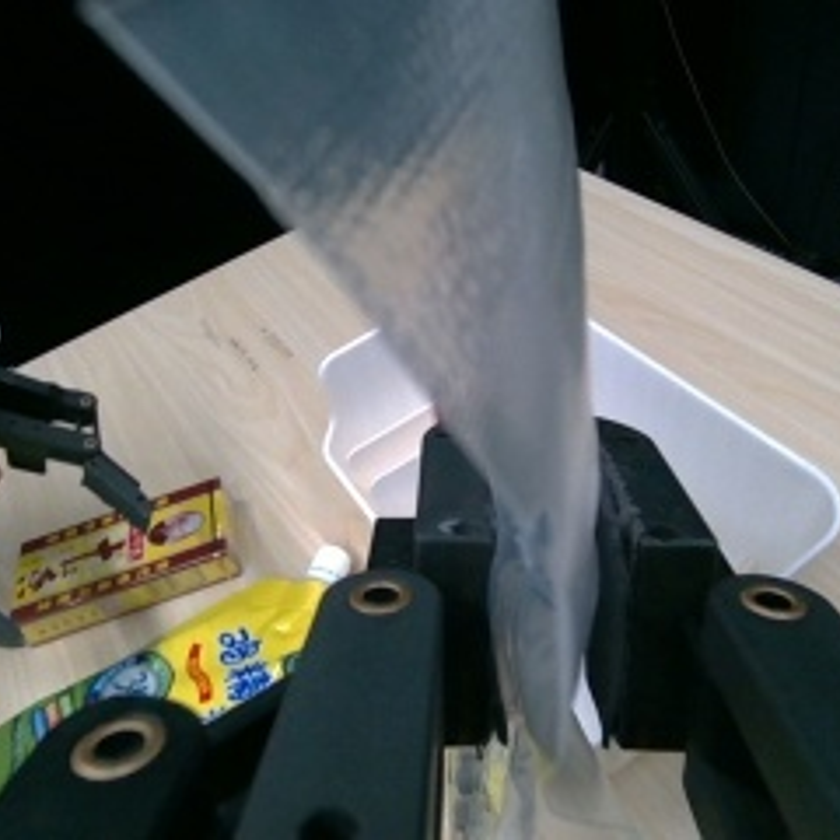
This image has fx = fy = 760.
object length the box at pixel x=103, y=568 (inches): 4.8
